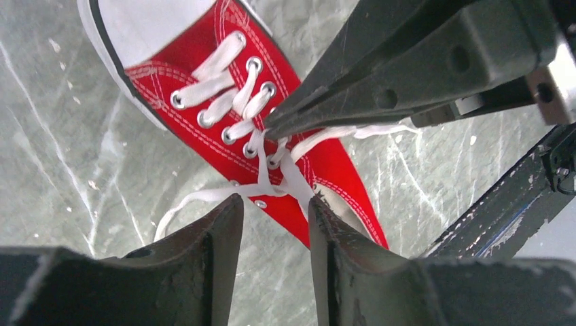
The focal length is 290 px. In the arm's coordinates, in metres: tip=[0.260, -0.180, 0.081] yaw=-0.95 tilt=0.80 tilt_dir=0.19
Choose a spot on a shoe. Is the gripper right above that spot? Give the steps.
Shoe: at (198, 66)
Going straight down, the gripper lands at: (257, 185)
Gap right in the picture: about -0.031 m
Gap up in the picture: about 0.067 m
Picture right, in the arm's axes = (cos(yaw), sin(yaw)) = (cos(-0.95), sin(-0.95)) = (0.582, -0.813)
Picture up, in the arm's axes = (-sin(yaw), cos(yaw)) = (0.813, 0.582)
Move = gap right * picture right + gap up * picture up = -0.031 * (0.582, -0.813) + 0.067 * (0.813, 0.582) = (0.036, 0.064) m
Goal = tip + move = (0.260, -0.180) + (0.036, 0.064) = (0.296, -0.116) m
Length of the move = sqrt(0.036^2 + 0.064^2) = 0.073 m
Lined up (within 0.02 m)? 0.073 >= 0.02, so no
